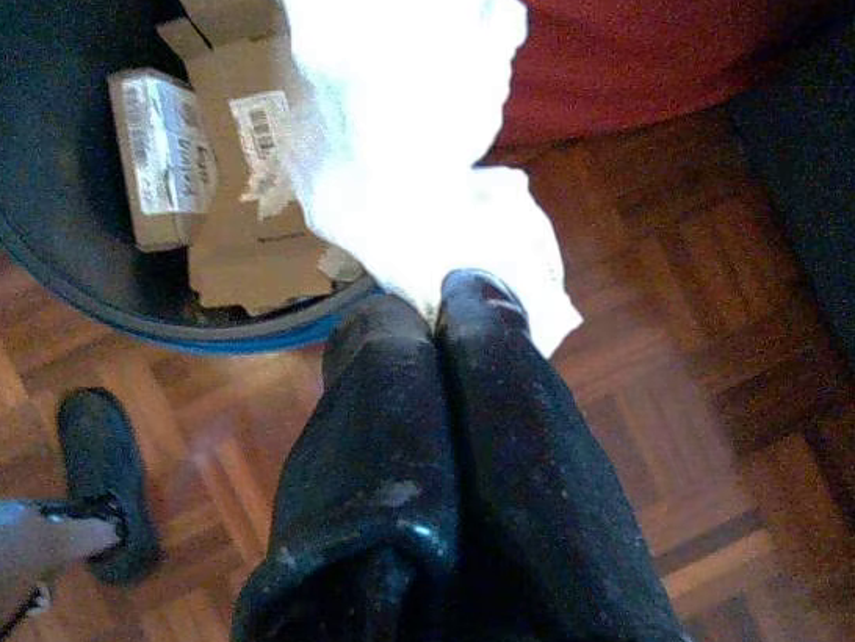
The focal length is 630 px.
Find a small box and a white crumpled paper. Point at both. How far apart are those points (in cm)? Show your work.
Small box: pixel (165, 138), depth ≈ 46.0 cm
White crumpled paper: pixel (403, 158), depth ≈ 10.6 cm
Offset across the image ≈ 22.0 cm
Depth offset = 46.0 - 10.6 = 35.4 cm
Distance = √(offset across the image² + depth offset²) = √(22.0² + 35.4²) = 41.7 cm
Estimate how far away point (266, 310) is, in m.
0.426
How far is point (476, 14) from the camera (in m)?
0.119
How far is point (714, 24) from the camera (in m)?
0.467
